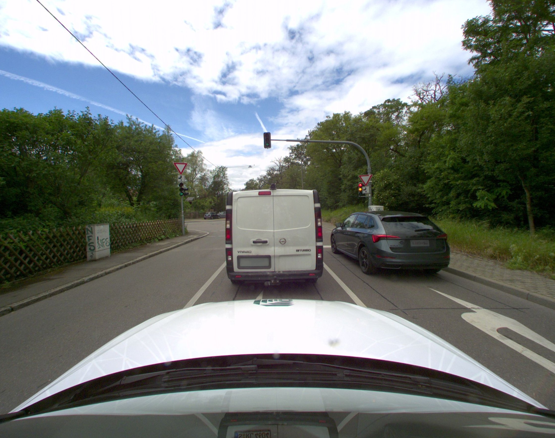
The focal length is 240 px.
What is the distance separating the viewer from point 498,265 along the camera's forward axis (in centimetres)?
581

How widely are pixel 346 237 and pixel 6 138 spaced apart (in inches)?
369

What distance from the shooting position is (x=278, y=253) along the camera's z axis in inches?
172

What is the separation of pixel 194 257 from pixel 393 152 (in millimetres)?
18877

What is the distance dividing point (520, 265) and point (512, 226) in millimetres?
7148

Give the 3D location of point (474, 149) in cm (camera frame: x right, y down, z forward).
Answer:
(902, -319, 1119)

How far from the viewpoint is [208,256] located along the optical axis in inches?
318

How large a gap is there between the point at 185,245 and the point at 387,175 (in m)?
15.5

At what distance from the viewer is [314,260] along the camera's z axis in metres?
4.44

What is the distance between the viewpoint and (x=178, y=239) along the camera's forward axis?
40.6 feet

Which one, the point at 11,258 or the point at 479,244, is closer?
the point at 11,258

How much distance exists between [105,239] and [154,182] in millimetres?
8207

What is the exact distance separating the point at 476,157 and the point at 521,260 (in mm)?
6561

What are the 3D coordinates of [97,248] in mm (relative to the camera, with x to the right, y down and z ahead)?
(-5666, 895, 7350)

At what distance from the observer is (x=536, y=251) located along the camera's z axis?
5.42 meters

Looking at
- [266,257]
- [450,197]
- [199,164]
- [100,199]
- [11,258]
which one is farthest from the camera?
[199,164]

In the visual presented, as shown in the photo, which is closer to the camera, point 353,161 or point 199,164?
point 353,161

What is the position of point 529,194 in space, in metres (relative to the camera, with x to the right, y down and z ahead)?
(10.93, -1.08, 10.75)

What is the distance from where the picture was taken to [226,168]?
65387 mm

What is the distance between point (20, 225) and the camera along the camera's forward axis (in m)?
5.78

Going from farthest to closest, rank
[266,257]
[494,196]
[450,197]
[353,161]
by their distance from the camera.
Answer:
[353,161] → [450,197] → [494,196] → [266,257]

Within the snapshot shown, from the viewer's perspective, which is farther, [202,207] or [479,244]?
[202,207]

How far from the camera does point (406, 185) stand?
60.1 ft
